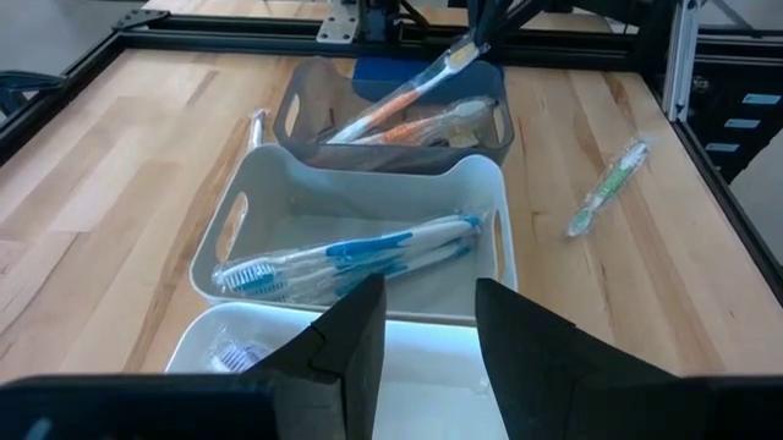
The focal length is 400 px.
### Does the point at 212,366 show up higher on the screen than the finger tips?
no

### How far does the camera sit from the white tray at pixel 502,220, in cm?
26.8 cm

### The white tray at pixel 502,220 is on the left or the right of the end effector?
right

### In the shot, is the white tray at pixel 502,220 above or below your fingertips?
above

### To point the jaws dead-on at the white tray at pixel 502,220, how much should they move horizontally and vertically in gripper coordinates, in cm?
right: 6.2 cm, down: 3.4 cm

